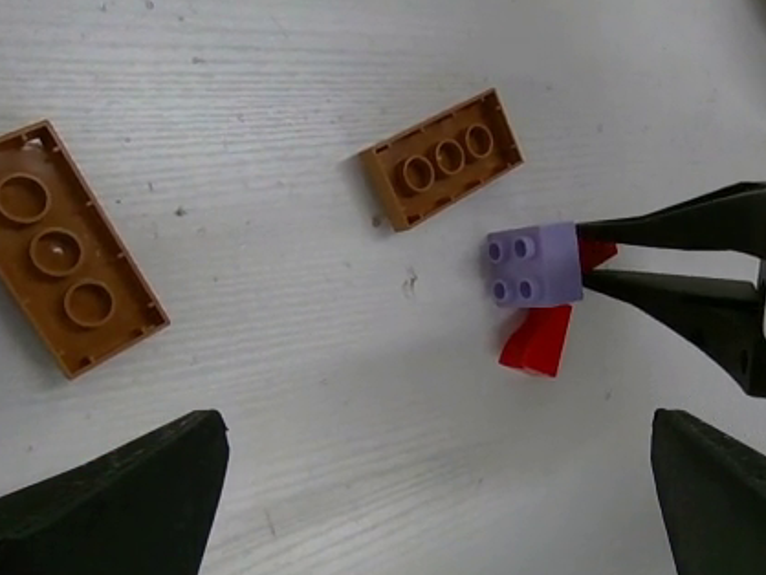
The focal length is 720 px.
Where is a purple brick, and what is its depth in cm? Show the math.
Position in the image: (536, 271)
Endpoints: (491, 273), (579, 262)
Span in pixels = √((579 - 491)² + (273 - 262)²) = 89 px
True span ≈ 3.6 cm
Distance from the camera = focal length × true span / span in pixels = 720 × 3.6 / 89 = 29.1 cm
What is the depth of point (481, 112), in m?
0.283
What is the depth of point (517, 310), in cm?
30.6
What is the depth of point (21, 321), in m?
0.198
